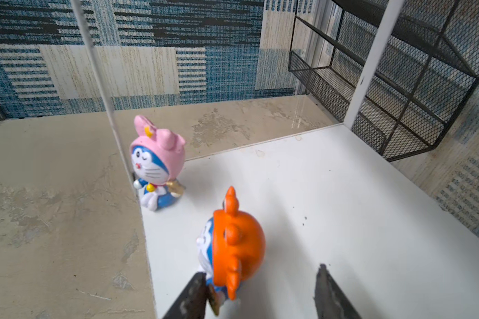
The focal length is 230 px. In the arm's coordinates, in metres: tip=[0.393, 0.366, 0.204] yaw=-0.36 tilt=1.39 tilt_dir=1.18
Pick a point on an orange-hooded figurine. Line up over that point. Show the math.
Orange-hooded figurine: pixel (232, 240)
Spot straight below the gripper: (252, 313)
Offset right in the picture: about -0.013 m
Offset up in the picture: about 0.006 m
Picture right, in the arm's axes = (cos(yaw), sin(yaw)) = (cos(-0.36), sin(-0.36)) = (0.936, -0.352)
Picture up, in the arm's axes = (-sin(yaw), cos(yaw)) = (0.352, 0.936)
Move = offset right * picture right + offset up * picture up = -0.013 * (0.936, -0.352) + 0.006 * (0.352, 0.936) = (-0.010, 0.010) m
Goal = tip + move = (0.393, 0.366) + (-0.010, 0.010) = (0.383, 0.376) m
Distance to move = sqrt((-0.010)^2 + 0.010^2) = 0.014 m
Already lined up (within 0.02 m)? 0.014 < 0.02, so yes
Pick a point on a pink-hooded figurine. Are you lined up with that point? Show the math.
Pink-hooded figurine: pixel (158, 146)
Spot straight below the gripper: (252, 313)
Offset right in the picture: about -0.055 m
Offset up in the picture: about 0.055 m
Picture right, in the arm's axes = (cos(yaw), sin(yaw)) = (cos(-0.36), sin(-0.36)) = (0.936, -0.352)
Picture up, in the arm's axes = (-sin(yaw), cos(yaw)) = (0.352, 0.936)
Move = offset right * picture right + offset up * picture up = -0.055 * (0.936, -0.352) + 0.055 * (0.352, 0.936) = (-0.032, 0.071) m
Goal = tip + move = (0.393, 0.366) + (-0.032, 0.071) = (0.361, 0.437) m
Distance to move = sqrt((-0.032)^2 + 0.071^2) = 0.078 m
Lined up (within 0.02 m)? 0.078 >= 0.02, so no
